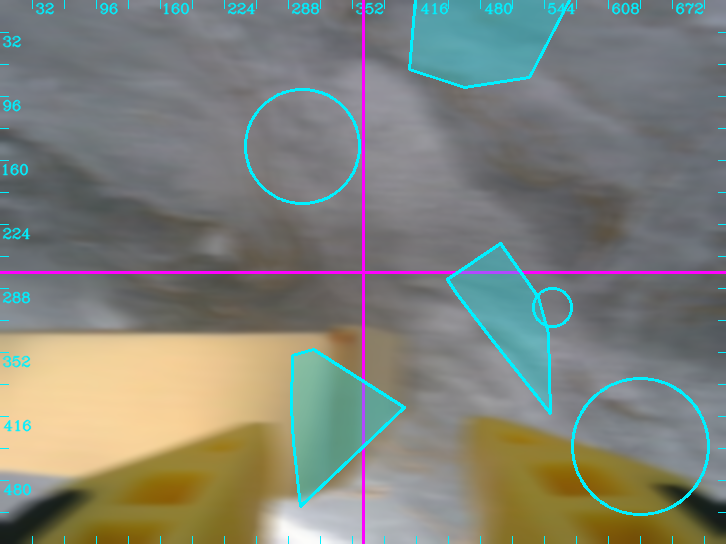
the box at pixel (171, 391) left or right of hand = left
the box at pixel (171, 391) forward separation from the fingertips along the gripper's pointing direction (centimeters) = 2.8
